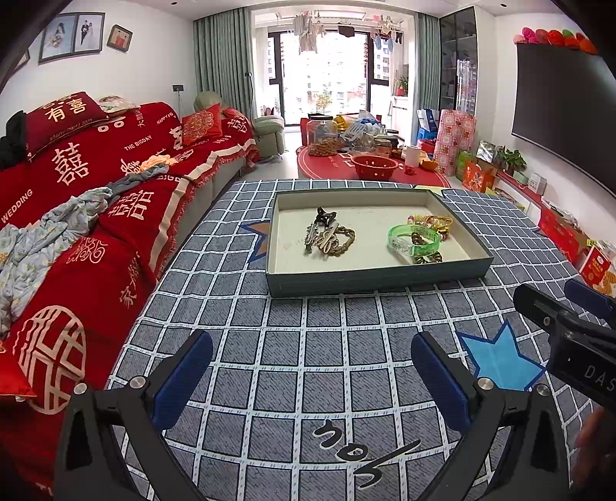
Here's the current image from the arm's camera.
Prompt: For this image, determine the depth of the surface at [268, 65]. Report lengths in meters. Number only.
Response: 3.239

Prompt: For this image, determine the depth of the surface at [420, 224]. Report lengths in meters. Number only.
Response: 0.353

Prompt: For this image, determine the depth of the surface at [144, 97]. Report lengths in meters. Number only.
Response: 1.407

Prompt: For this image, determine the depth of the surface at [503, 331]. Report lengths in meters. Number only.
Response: 0.197

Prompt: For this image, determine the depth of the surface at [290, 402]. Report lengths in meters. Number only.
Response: 0.167

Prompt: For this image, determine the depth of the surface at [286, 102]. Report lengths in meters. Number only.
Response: 3.793

